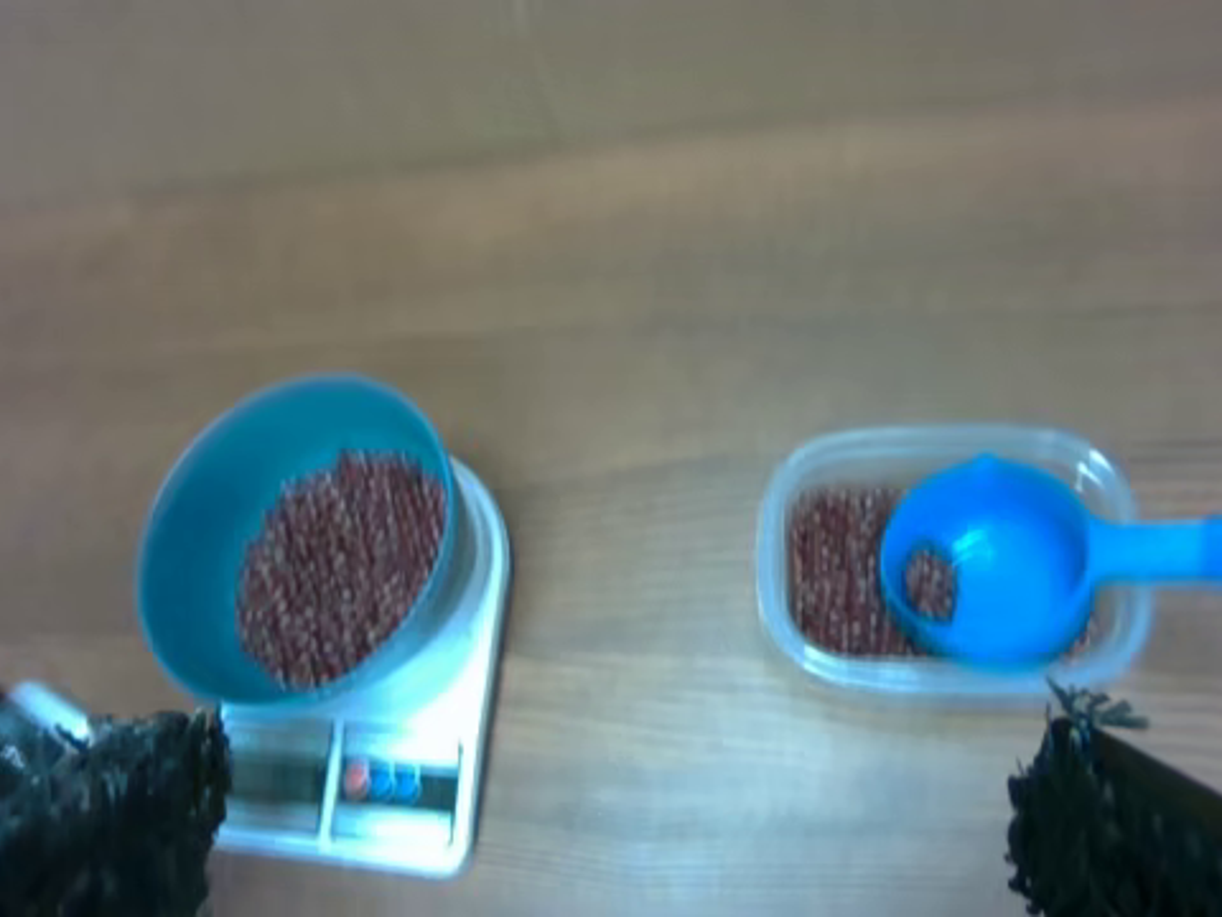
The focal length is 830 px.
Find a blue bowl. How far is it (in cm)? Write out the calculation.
Pixel: (281, 434)
Endpoints: (297, 380), (297, 704)
Size in the image = 704 - 380 = 324 px
Physical size ≈ 16.5 cm
Distance = focal length · physical size / size in the image = 830 · 16.5 / 324 = 42.3 cm
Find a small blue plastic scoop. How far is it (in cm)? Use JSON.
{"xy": [989, 518], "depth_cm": 39.1}
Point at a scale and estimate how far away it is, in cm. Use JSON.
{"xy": [355, 767], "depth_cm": 42.6}
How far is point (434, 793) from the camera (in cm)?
41.3
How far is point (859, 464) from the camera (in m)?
0.394
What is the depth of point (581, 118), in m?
0.586
